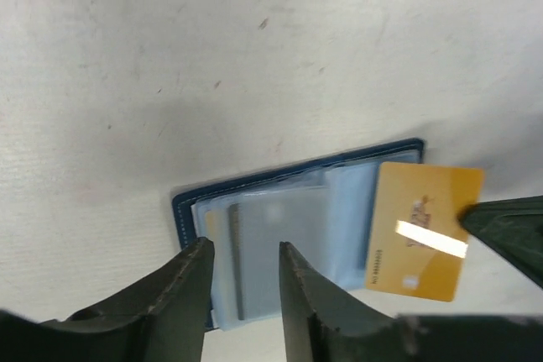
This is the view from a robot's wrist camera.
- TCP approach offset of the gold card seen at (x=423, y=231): 1.7 inches
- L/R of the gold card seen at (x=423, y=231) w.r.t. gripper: right
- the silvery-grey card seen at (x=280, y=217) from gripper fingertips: 2.4 inches
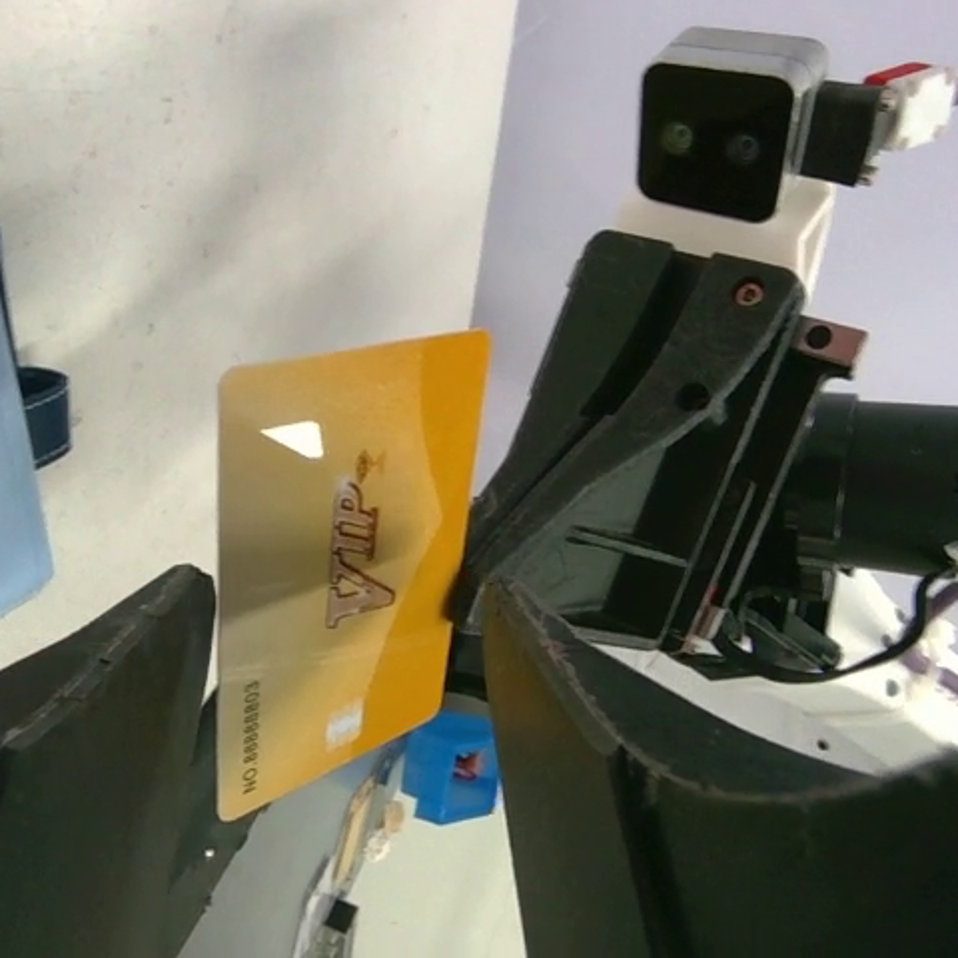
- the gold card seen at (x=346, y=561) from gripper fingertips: 0.2 inches
